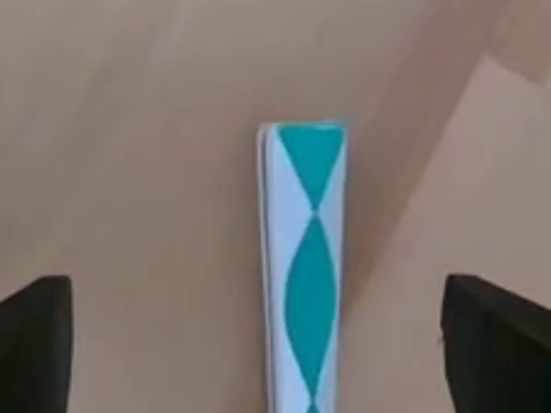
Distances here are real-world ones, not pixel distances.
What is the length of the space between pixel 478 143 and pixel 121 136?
0.069m

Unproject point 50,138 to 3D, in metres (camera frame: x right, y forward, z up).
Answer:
(-0.041, 0.141, 0.012)

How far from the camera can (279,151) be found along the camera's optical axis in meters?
0.142

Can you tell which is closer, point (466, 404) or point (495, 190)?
point (466, 404)

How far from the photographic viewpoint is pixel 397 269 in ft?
0.525

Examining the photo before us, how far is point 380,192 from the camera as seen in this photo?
0.157m

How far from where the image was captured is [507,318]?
91 mm

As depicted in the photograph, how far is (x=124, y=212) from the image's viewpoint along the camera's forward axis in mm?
146

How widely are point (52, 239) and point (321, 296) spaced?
0.050 metres

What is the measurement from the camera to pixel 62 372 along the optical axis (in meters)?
0.097

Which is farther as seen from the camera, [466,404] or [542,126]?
[542,126]

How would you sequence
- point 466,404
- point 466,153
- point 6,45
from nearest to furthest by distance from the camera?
1. point 466,404
2. point 6,45
3. point 466,153

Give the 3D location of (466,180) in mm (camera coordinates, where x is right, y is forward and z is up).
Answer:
(37, 161, 5)

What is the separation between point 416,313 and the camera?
162 mm

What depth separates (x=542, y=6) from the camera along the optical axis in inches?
6.29

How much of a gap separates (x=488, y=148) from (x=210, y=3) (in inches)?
2.42

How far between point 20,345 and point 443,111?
4.02 inches
